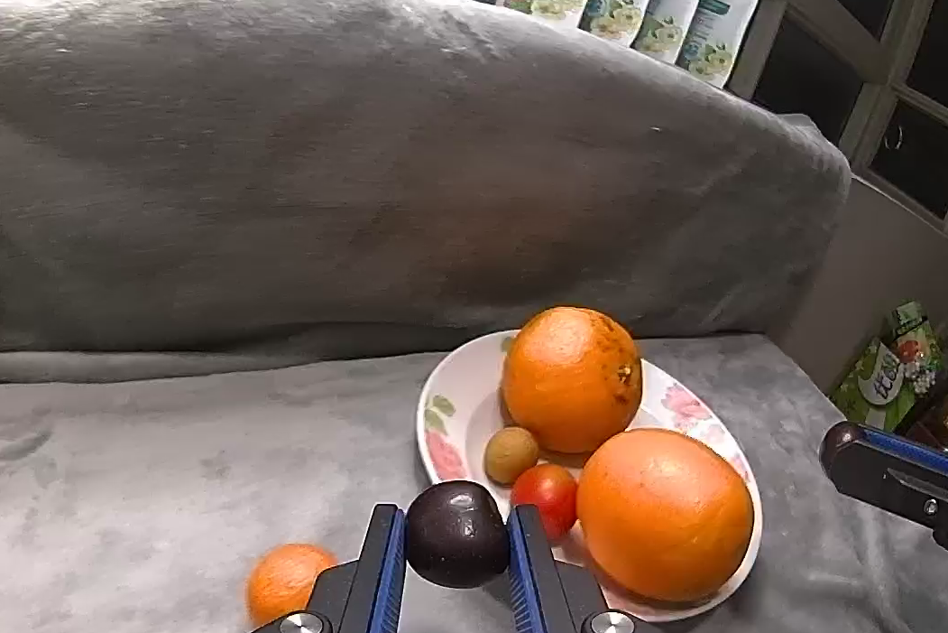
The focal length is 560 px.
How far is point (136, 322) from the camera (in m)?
0.241
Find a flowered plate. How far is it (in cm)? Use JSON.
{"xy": [446, 402], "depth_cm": 26.0}
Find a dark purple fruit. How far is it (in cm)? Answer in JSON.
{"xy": [456, 542], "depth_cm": 11.2}
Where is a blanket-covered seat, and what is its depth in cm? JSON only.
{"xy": [107, 465], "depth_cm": 20.6}
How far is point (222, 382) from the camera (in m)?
0.264
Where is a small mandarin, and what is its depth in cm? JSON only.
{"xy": [288, 580], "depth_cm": 16.6}
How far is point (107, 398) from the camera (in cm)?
23.3
